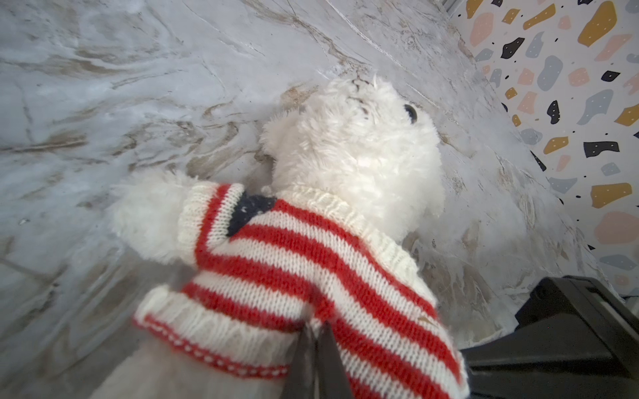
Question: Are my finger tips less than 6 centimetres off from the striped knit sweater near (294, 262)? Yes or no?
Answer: Yes.

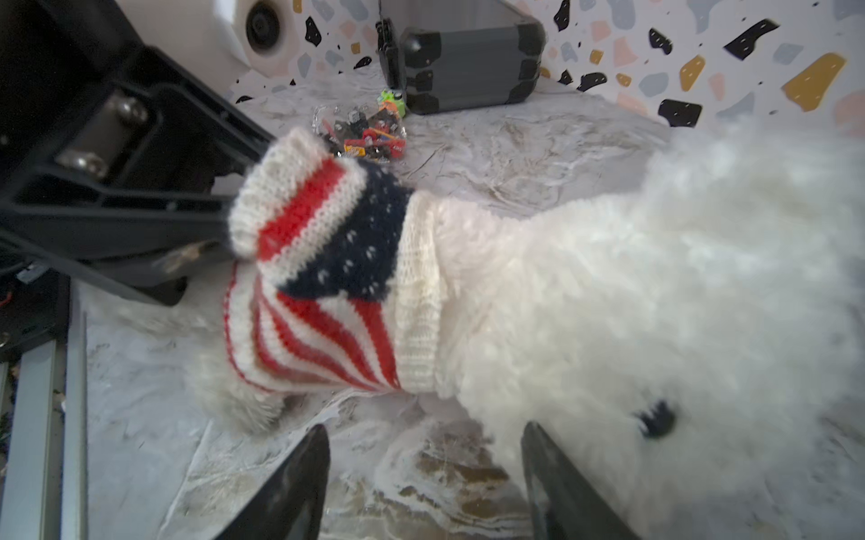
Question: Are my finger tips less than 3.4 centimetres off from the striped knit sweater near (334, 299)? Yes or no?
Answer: No.

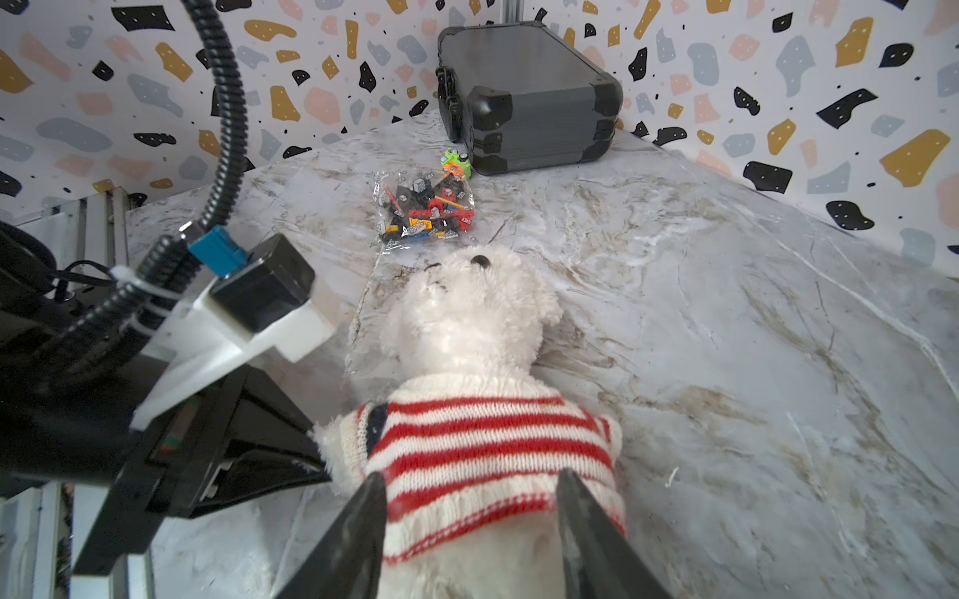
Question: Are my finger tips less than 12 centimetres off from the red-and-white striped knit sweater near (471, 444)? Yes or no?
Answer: Yes.

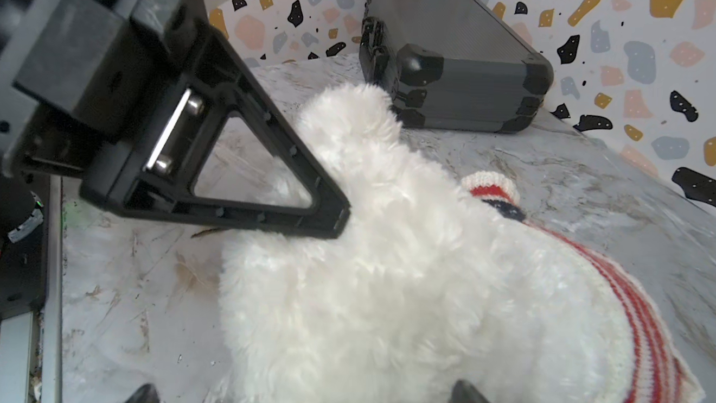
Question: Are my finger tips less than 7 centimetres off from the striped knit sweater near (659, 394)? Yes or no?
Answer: No.

